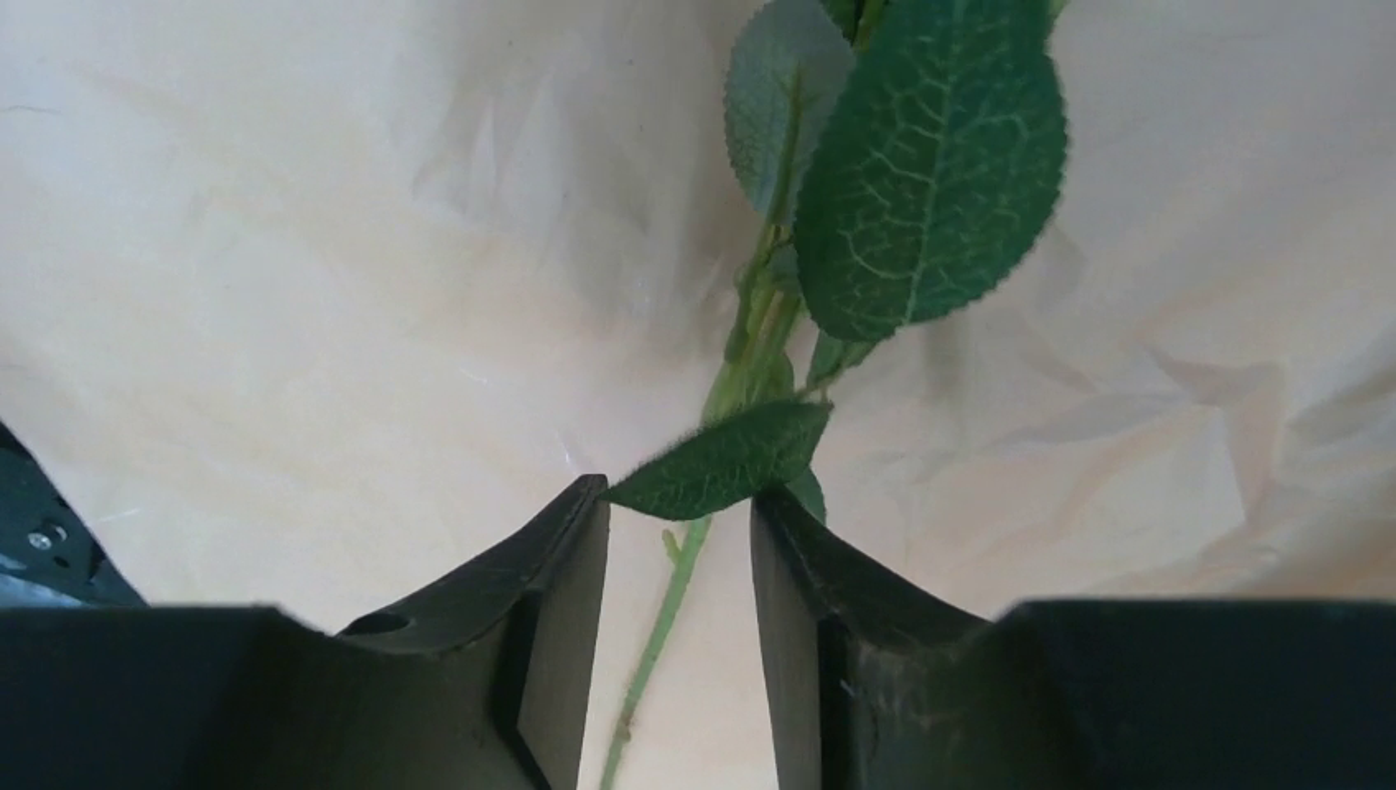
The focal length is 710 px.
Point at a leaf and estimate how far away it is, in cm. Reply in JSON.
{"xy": [932, 180], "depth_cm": 9.4}
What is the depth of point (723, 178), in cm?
14.5
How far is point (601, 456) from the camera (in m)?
0.195
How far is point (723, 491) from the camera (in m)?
0.132
